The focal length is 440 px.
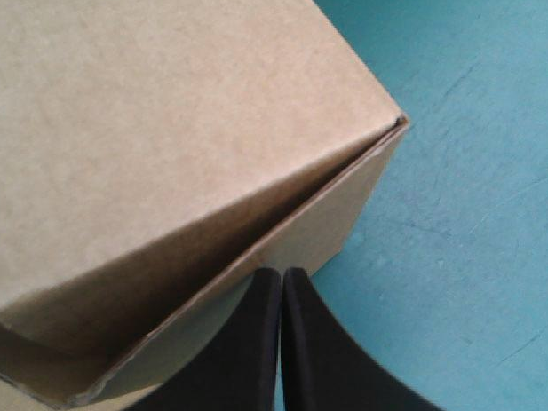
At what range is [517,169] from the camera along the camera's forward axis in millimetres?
281

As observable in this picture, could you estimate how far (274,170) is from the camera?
0.10 metres

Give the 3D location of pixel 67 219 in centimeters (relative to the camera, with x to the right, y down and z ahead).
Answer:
(-4.1, 0.3, 8.8)

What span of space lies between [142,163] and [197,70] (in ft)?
0.10

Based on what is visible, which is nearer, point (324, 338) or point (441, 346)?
point (324, 338)

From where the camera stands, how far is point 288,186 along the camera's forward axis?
0.362ft

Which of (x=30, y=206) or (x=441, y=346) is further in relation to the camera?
(x=441, y=346)

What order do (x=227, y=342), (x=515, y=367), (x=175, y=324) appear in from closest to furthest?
(x=227, y=342), (x=175, y=324), (x=515, y=367)

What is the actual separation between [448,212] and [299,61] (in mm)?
198

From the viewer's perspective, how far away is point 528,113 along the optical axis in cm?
28.4

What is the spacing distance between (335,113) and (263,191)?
31 mm

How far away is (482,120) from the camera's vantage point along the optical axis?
0.943 feet

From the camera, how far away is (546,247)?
0.898 feet

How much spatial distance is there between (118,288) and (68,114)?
40mm

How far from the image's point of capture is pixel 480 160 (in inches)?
11.21

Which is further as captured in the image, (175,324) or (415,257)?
(415,257)

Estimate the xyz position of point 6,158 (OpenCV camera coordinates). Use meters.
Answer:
(-0.054, -0.010, 0.090)

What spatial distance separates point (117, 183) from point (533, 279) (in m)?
0.27

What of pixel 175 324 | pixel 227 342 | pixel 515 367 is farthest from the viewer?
pixel 515 367

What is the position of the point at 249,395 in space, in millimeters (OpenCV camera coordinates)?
(-4, 27, 65)

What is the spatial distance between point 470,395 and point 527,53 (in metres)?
0.22

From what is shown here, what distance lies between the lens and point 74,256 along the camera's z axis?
3.38 inches

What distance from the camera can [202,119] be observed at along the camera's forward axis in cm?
10.5
